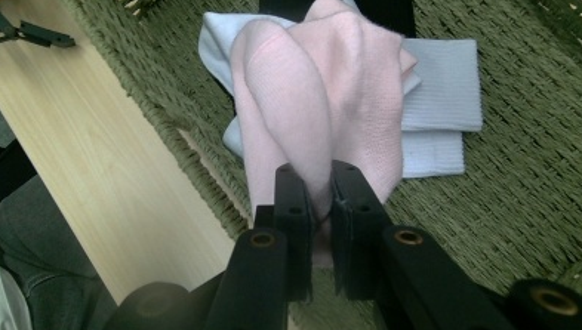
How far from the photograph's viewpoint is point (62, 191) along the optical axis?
0.308 metres

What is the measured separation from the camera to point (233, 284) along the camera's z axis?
0.055 m

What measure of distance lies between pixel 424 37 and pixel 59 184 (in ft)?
1.160

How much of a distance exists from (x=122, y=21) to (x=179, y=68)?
0.190ft

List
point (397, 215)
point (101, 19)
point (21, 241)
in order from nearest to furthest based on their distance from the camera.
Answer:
point (101, 19)
point (397, 215)
point (21, 241)

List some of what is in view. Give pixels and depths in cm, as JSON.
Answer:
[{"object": "white sock", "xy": [440, 102], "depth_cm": 22.7}, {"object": "basket floor", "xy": [520, 197], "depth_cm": 23.2}]

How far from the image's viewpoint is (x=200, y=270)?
278mm

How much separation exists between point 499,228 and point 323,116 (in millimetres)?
208

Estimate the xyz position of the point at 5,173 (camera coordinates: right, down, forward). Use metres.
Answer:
(-0.477, 0.015, 0.527)

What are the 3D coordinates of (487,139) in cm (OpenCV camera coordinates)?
(14.5, -1.8, 23.8)

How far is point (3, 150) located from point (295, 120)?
0.699 metres

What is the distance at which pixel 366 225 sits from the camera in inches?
2.95

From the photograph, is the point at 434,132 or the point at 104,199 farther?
the point at 104,199

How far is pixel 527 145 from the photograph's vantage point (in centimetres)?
23.3

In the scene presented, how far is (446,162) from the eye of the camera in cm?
23.3

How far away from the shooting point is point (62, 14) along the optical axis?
317mm

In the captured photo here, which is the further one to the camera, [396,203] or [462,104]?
[396,203]

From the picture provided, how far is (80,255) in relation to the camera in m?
0.415
